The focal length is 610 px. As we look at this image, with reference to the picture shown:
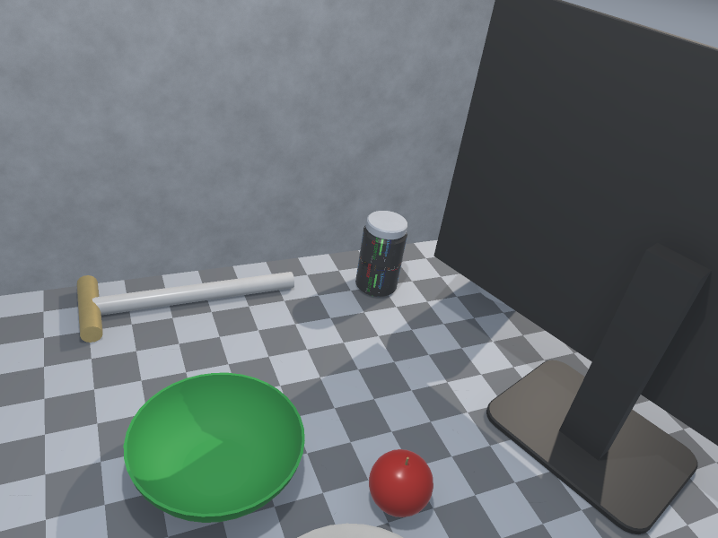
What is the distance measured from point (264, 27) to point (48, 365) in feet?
1.963

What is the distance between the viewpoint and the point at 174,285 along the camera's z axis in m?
0.902

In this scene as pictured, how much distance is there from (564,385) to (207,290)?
506mm

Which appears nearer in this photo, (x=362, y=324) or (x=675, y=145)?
(x=675, y=145)

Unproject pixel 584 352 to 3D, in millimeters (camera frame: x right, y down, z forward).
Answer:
(265, 99, 721)

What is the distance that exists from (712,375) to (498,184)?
0.305 meters

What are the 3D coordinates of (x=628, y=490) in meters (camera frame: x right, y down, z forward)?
(0.305, 0.251, 0.694)

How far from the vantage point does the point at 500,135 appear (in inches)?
28.02

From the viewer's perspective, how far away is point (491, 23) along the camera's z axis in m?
0.674

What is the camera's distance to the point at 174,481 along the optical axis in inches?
25.08

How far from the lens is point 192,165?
1.070 meters

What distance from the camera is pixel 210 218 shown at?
1146 millimetres

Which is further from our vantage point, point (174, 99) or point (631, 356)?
point (174, 99)

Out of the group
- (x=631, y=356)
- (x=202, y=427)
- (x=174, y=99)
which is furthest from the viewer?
(x=174, y=99)

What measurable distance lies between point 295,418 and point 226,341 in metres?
0.198

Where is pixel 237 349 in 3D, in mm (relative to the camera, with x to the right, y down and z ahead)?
(-161, 106, 812)

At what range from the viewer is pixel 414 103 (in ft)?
3.834

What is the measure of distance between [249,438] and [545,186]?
437 millimetres

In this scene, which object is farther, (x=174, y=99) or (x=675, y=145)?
(x=174, y=99)

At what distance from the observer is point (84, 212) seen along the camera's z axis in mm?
1045

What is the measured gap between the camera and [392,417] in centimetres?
75.1

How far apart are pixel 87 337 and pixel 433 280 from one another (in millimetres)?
517

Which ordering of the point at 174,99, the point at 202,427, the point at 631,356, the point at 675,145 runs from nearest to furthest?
the point at 675,145
the point at 631,356
the point at 202,427
the point at 174,99
